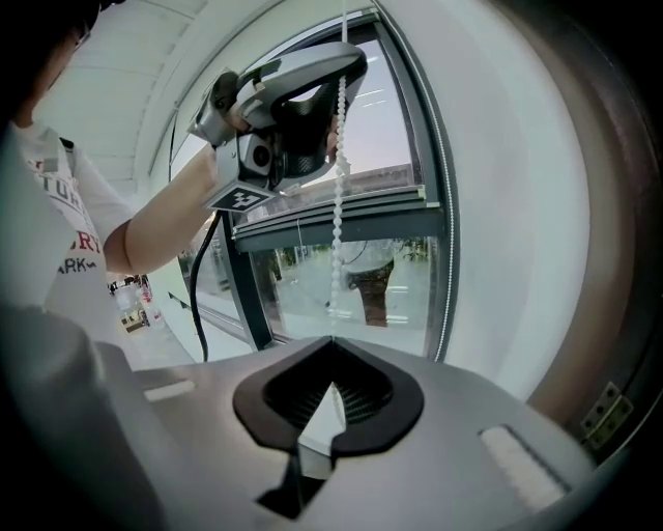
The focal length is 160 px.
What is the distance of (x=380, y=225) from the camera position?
0.416 metres

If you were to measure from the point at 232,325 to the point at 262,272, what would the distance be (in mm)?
776

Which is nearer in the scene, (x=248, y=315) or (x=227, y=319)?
(x=248, y=315)

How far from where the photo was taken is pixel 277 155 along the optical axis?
129 millimetres

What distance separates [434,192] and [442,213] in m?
0.056

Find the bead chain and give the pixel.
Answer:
(338, 218)

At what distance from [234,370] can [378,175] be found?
0.494 meters

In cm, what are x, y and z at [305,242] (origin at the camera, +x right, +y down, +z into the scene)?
(-10.5, -6.9, 53.1)

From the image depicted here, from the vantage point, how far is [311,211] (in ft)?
1.596

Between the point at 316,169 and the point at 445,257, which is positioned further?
the point at 445,257

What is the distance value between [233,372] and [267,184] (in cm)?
14.7

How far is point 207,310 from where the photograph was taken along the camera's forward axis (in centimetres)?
143.1

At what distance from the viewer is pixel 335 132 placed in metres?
0.120

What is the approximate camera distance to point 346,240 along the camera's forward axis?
1.541 feet

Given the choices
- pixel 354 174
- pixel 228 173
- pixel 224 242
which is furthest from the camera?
pixel 224 242

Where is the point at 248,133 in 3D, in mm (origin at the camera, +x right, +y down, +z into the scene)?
(-79, -116, 106)

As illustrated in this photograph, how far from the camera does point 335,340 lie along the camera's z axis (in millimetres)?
96

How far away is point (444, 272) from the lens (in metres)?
0.377
